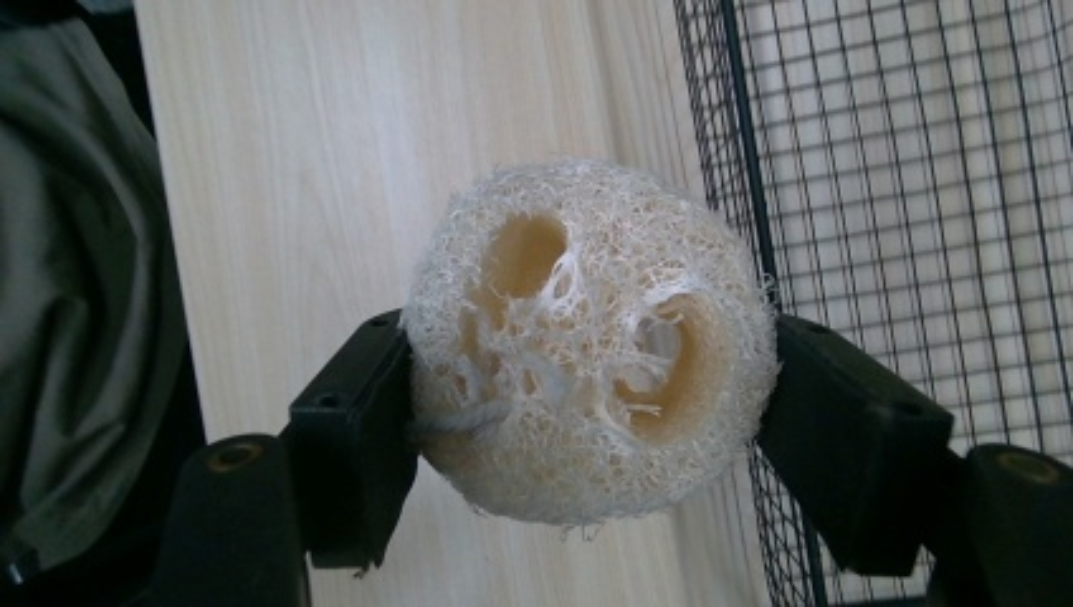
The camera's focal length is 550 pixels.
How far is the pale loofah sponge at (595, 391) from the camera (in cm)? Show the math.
Actual size ≈ 5.0 cm
Edges: (573, 160), (607, 517)
Size in pixels = √((607 − 573)² + (517 − 160)²) = 359 px
Distance = focal length × actual size ÷ size in pixels = 550 × 5.0 ÷ 359 = 7.7 cm
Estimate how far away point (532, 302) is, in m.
0.07
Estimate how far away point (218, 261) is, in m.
0.26
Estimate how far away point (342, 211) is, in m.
0.25
